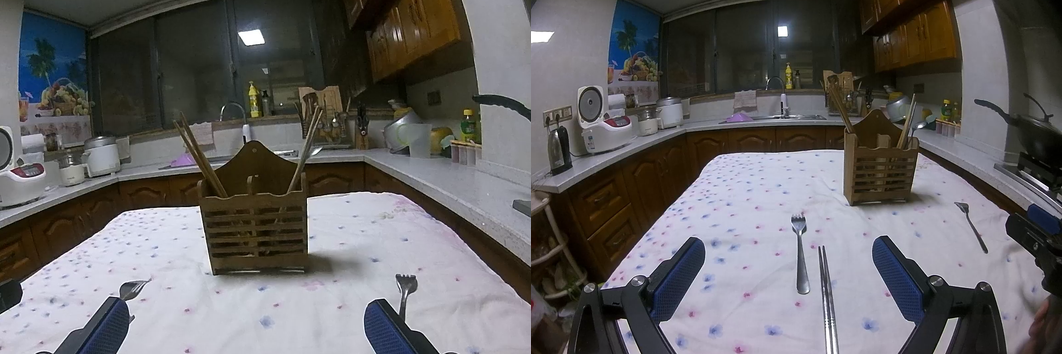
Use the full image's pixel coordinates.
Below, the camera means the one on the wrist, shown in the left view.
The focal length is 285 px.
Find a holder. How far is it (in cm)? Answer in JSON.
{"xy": [258, 229], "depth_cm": 38.5}
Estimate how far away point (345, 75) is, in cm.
182.1
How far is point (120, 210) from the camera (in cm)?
165.5
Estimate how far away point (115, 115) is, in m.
2.25
